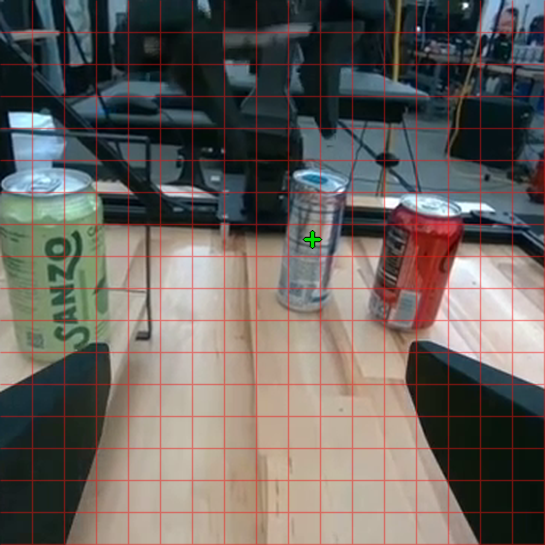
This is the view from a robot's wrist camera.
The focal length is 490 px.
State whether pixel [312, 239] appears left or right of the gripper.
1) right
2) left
1)
